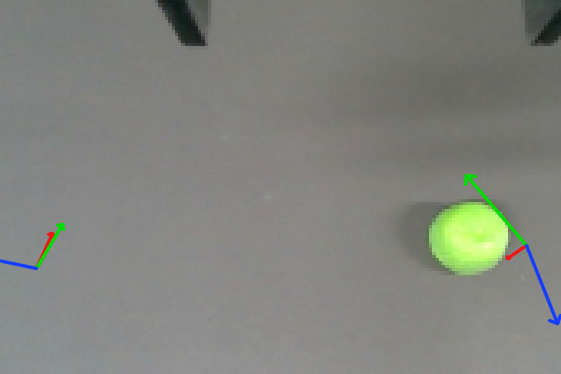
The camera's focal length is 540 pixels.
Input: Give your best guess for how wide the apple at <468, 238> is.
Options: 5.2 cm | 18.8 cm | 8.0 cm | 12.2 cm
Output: 8.0 cm
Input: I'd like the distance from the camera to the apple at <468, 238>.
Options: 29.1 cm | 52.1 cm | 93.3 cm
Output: 52.1 cm
